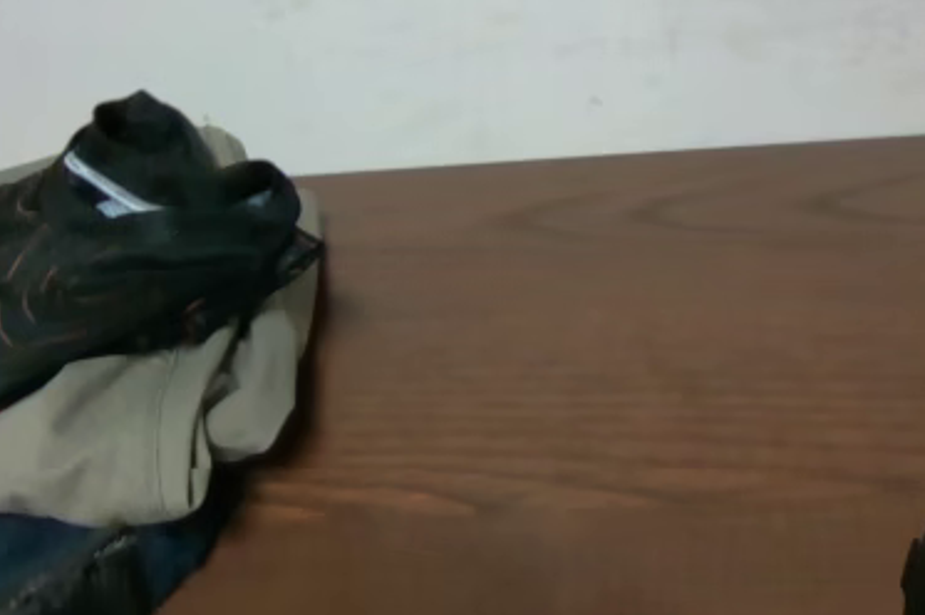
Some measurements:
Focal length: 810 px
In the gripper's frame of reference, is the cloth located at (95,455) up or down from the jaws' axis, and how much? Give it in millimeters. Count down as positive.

104

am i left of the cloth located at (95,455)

no

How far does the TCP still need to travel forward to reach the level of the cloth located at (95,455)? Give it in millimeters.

151

